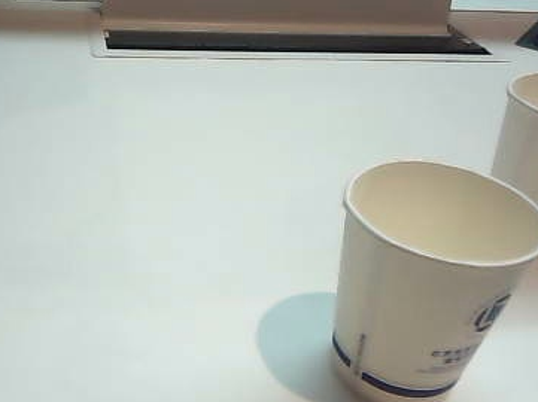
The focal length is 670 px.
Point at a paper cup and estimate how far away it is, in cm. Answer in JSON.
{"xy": [431, 279], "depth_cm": 23.4}
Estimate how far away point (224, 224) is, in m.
0.388
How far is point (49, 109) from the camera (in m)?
0.494
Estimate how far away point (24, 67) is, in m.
0.554
